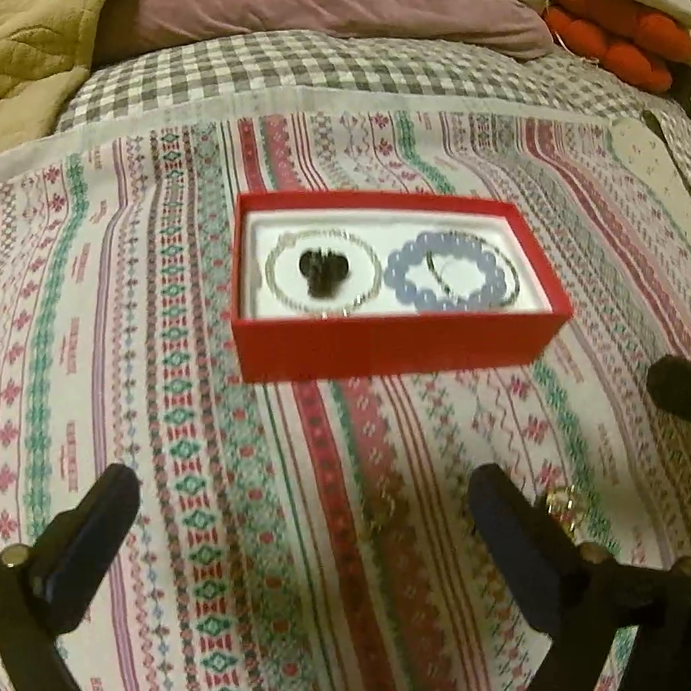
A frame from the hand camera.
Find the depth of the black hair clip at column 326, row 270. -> About 20.1 cm.
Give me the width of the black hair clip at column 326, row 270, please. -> About 2.4 cm.
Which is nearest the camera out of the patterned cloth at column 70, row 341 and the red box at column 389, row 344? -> The red box.
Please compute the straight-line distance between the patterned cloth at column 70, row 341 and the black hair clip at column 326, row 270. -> About 16.2 cm.
